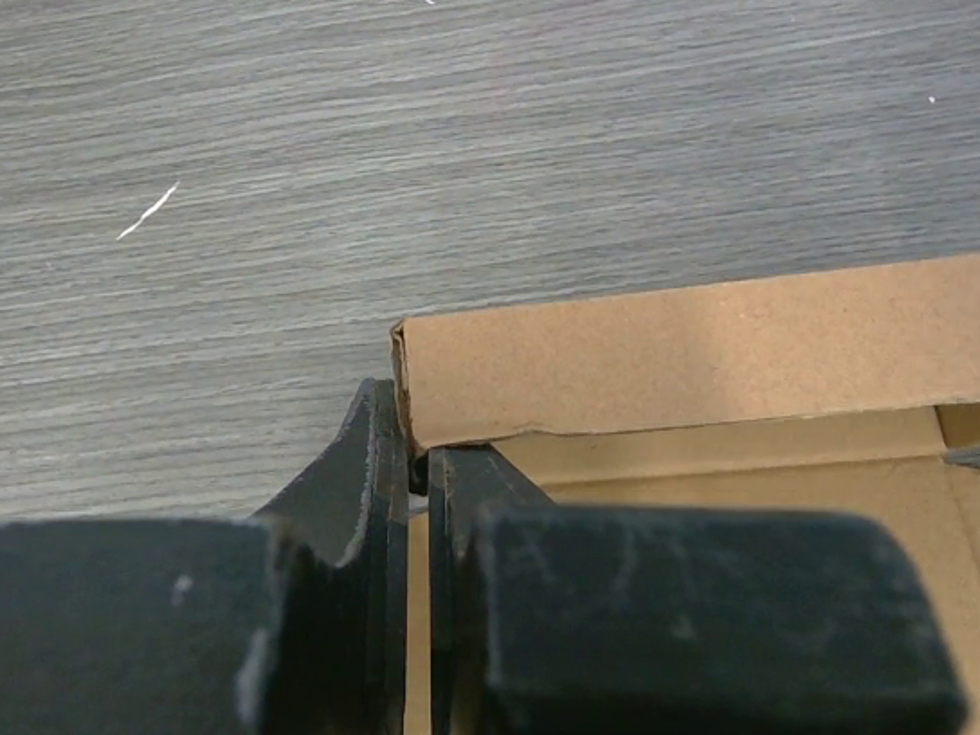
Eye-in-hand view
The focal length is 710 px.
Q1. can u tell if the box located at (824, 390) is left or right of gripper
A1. right

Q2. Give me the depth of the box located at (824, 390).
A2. 11.6 centimeters

